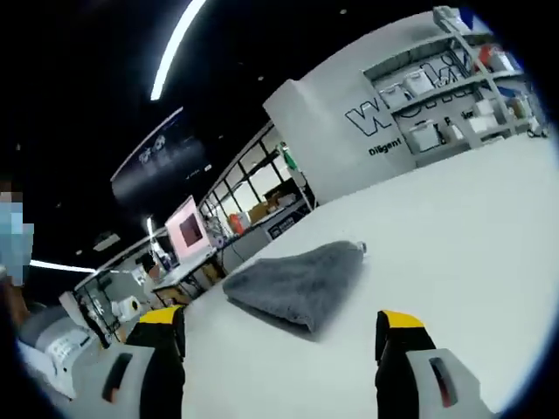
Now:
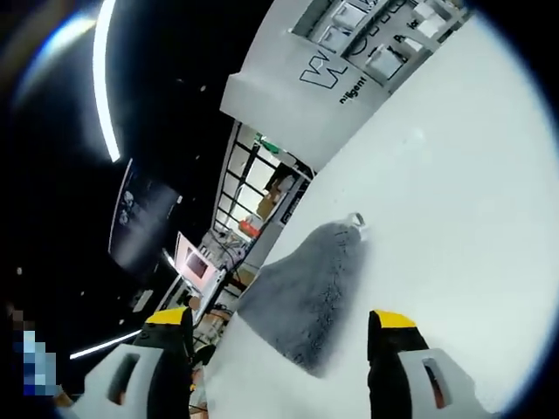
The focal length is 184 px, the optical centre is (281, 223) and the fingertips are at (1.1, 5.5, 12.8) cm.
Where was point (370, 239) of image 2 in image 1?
[369, 264]
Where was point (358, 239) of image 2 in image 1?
[360, 261]
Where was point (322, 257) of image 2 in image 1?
[328, 264]
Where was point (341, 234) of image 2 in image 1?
[353, 251]
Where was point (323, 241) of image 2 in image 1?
[336, 251]
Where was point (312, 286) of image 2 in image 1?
[311, 284]
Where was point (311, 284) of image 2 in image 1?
[310, 282]
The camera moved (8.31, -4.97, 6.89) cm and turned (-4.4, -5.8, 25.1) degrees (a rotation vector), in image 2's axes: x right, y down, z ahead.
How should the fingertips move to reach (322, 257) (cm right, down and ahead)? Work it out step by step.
In image 1: (328, 264)
Lens distortion: too large to triangulate
Depth ≈ 21.6 cm
Right of the camera ≈ 5.0 cm
Down from the camera ≈ 4.1 cm
Offset = (right, down, depth) - fingertips = (5.0, 4.1, 21.6) - (1.1, 5.5, 12.8) = (3.9, -1.4, 8.8) cm
If I closed now, would that point be between the fingertips? no
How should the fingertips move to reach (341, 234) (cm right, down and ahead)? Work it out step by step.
In image 1: (353, 251)
Lens distortion: too large to triangulate
Depth ≈ 20.9 cm
Right of the camera ≈ 7.2 cm
Down from the camera ≈ 1.3 cm
Offset = (right, down, depth) - fingertips = (7.2, 1.3, 20.9) - (1.1, 5.5, 12.8) = (6.1, -4.2, 8.1) cm
If I closed now, would that point be between the fingertips? no
